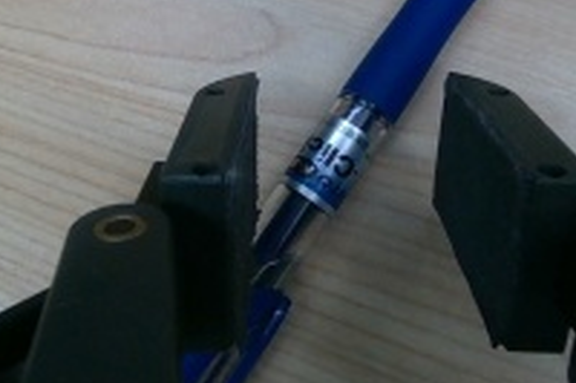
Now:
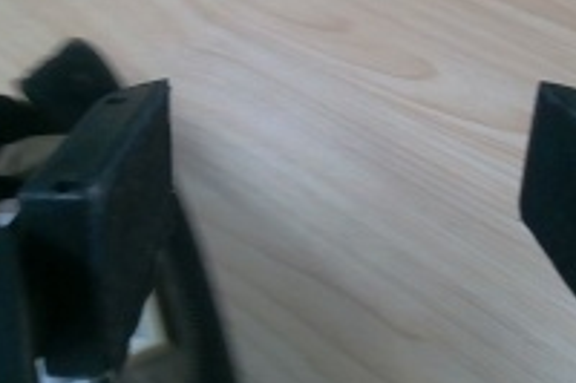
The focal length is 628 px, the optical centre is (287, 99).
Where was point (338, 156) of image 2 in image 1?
hidden
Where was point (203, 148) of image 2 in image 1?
out of view
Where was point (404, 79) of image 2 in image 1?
[229, 62]
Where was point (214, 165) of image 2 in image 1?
out of view
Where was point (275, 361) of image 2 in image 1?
out of view
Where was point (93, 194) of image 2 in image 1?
on the gripper
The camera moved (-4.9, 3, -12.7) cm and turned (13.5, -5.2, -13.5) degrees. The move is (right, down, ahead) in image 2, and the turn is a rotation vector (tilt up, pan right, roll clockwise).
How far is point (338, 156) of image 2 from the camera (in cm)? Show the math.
Match in image 1: hidden, so can't triangulate
Depth: about 23.7 cm
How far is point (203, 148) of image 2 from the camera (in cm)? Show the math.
Match in image 1: out of view, so can't triangulate
Depth: about 24.3 cm
